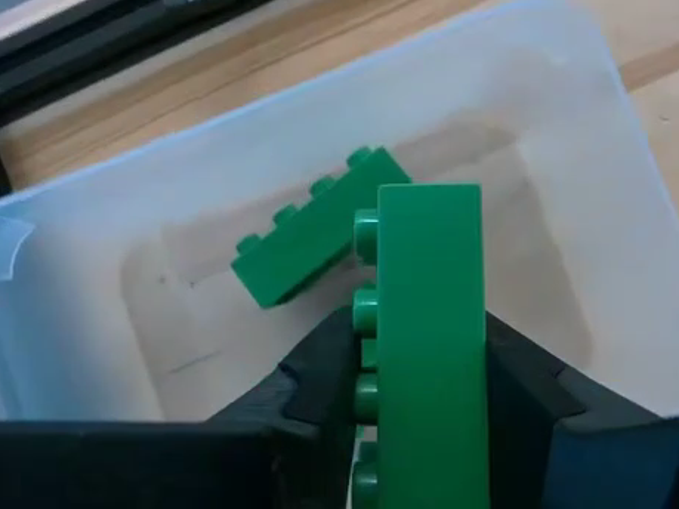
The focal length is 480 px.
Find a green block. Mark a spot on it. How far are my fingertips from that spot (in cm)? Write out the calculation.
Where the fingertips would meet: pixel (411, 330), depth ≈ 11.0 cm
Green block: pixel (283, 259), depth ≈ 15.8 cm
Forward = object depth − fingertip depth = 15.8 − 11.0 = 4.8 cm
Right of the fingertips ≈ -3.8 cm
Down from the fingertips ≈ -1.5 cm
Distance = √(forward² + right² + down²) = √(4.8² + (-3.8)² + (-1.5)²) = 6.3 cm
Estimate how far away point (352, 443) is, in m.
0.087
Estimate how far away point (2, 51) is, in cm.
18.4
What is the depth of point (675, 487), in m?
0.040
